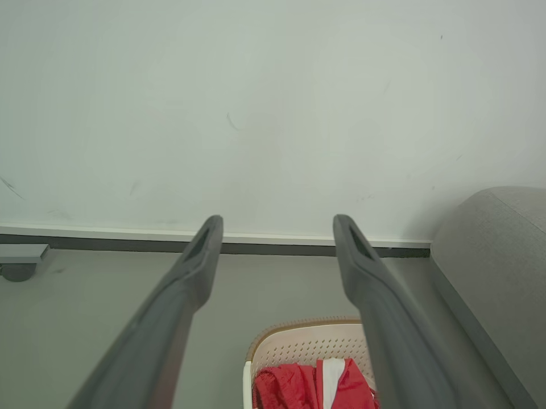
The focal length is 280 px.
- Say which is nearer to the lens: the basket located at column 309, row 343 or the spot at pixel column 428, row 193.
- the basket located at column 309, row 343
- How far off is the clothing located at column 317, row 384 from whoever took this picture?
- 45.5 cm
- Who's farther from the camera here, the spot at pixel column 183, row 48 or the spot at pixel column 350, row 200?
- the spot at pixel column 350, row 200
